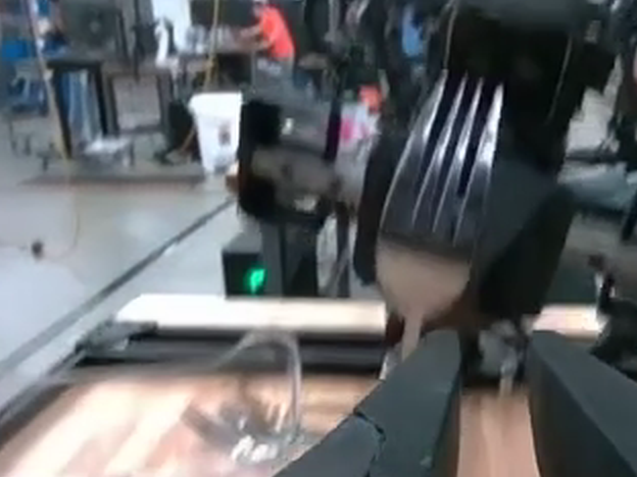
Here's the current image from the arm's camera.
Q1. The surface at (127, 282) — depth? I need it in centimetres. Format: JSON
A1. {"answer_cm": 349.5}

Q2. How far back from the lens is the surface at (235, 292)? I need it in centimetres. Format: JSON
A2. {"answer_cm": 219.9}

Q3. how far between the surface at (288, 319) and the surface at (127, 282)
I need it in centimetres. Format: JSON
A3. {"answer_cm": 286.6}

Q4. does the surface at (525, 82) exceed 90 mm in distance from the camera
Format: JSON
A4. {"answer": true}

